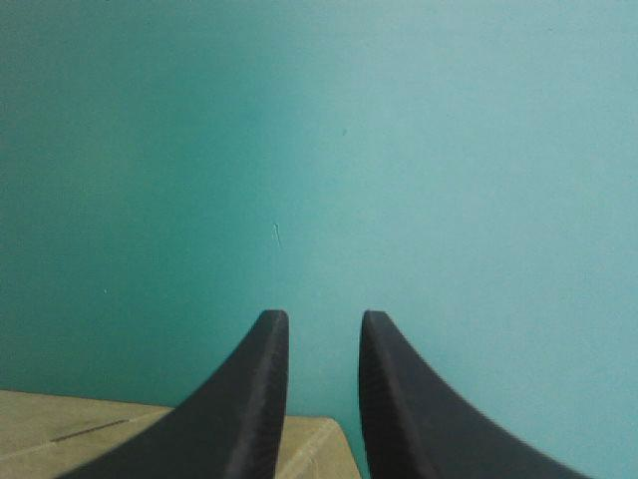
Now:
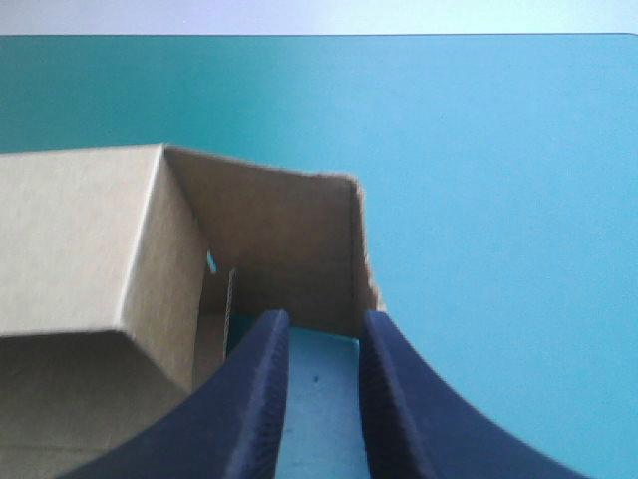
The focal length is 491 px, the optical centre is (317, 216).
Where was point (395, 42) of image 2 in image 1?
out of view
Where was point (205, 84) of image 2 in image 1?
[134, 65]
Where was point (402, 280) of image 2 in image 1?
hidden
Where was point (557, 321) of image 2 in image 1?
[566, 423]
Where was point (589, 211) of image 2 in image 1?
[627, 261]
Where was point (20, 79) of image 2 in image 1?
out of view
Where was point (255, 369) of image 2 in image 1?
on the gripper
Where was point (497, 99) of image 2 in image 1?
[519, 82]
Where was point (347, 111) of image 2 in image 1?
[314, 105]
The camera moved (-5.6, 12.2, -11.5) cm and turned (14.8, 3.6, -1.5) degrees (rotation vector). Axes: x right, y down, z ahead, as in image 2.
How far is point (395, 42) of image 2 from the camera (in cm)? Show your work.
In image 1: out of view, so can't triangulate
Estimated depth ~ 55.8 cm
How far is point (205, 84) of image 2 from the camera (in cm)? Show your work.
In image 1: (134, 65)
Lens distortion: small
Without the rotation = (134, 65) rotated by (-14.8, -3.6, 1.5) degrees = (109, 189)
Parallax in y = 189 - 84 = 105 px
Pixels from centre = 189 - 216 = -27 px
Depth = (focal length * move down - pixels from centre * move ahead) / parallax = (491 * 12.2 - (-27) * (-11.5)) / 105 = (5990.2 - 310.5) / 105 = 5679.7 / 105 = 54.1 cm
